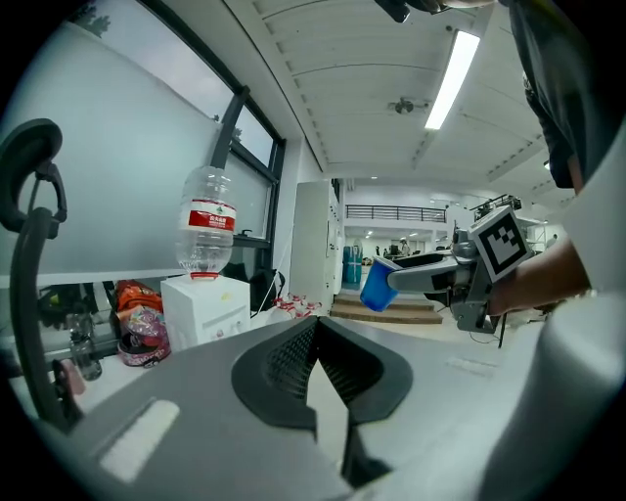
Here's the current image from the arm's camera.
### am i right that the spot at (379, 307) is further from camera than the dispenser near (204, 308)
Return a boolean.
False

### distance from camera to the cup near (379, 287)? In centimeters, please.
20.7 cm.

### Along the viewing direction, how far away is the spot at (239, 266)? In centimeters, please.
147.7 cm.

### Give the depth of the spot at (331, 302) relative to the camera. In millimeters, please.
2060 mm.

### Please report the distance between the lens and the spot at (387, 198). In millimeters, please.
5443 mm.

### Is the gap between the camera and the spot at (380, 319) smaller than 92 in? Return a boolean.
True

